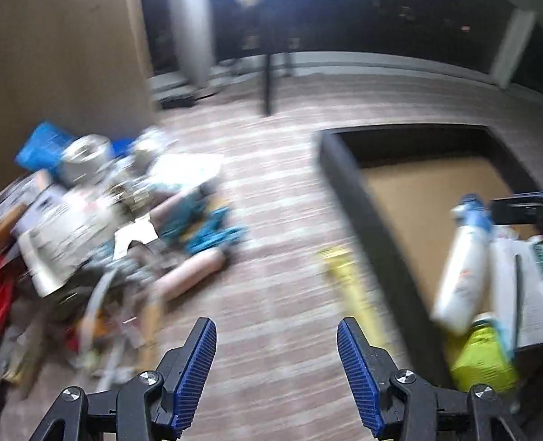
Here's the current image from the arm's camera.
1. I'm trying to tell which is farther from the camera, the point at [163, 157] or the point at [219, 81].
The point at [219, 81].
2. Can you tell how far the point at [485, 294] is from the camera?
Approximately 21.0 cm.
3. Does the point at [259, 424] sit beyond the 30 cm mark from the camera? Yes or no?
No.
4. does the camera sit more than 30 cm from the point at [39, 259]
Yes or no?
No.
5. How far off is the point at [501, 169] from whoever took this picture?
Approximately 31.9 cm.
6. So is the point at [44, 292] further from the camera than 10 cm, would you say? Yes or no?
Yes.
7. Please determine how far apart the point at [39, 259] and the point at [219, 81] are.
Approximately 38.6 cm.
